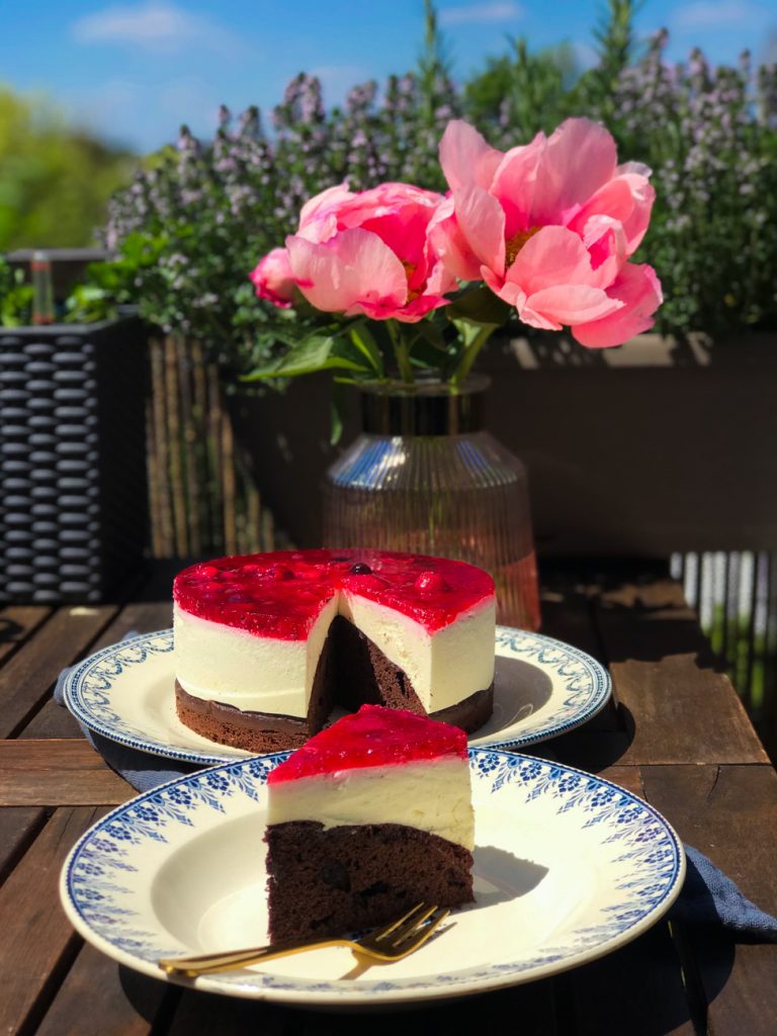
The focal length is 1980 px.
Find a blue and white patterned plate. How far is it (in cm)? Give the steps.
Location: (511, 931)
Opposite edges: (60, 889), (682, 878)
Size in pixels = sqrt((682 - 60)^2 + (889 - 878)^2) = 622 px
Actual size ≈ 24.1 cm
Distance = focal length * actual size / size in pixels = 1980 * 24.1 / 622 = 76.7 cm
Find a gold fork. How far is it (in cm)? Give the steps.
Location: (367, 945)
Opposite edges: (164, 969), (449, 912)
Size in pixels = sqrt((449 - 164)^2 + (969 - 912)^2) = 291 px
Actual size ≈ 11.0 cm
Distance = focal length * actual size / size in pixels = 1980 * 11.0 / 291 = 74.8 cm
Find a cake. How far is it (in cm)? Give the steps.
Location: (329, 643)
Opposite edges: (176, 653), (493, 631)
Size in pixels = sqrt((493 - 176)^2 + (653 - 631)^2) = 318 px
Actual size ≈ 15.4 cm
Distance = focal length * actual size / size in pixels = 1980 * 15.4 / 318 = 95.9 cm
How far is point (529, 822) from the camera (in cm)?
82.0
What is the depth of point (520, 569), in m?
1.14
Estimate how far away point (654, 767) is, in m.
0.93
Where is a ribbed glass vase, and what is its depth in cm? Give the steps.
Location: (437, 488)
Opposite edges: (360, 401), (538, 604)
Size in pixels = sqrt((538 - 360)^2 + (604 - 401)^2) = 270 px
Actual size ≈ 15.2 cm
Distance = focal length * actual size / size in pixels = 1980 * 15.2 / 270 = 111.5 cm
